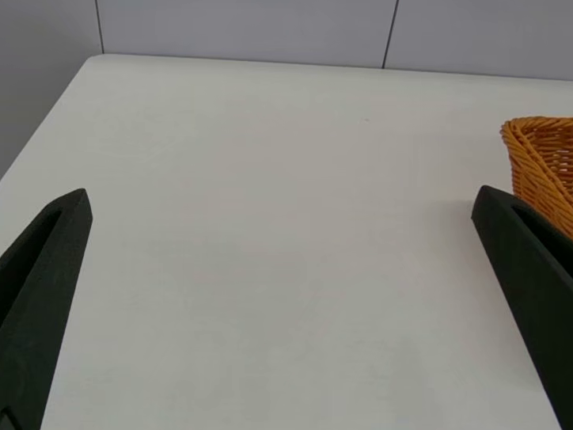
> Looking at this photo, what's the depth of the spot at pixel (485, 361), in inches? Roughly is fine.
approximately 14 in
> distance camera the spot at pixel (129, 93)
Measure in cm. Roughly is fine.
approximately 60 cm
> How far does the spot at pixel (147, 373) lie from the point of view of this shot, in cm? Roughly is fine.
approximately 32 cm
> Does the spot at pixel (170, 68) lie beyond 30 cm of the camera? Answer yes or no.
yes
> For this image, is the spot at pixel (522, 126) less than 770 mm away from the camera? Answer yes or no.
yes
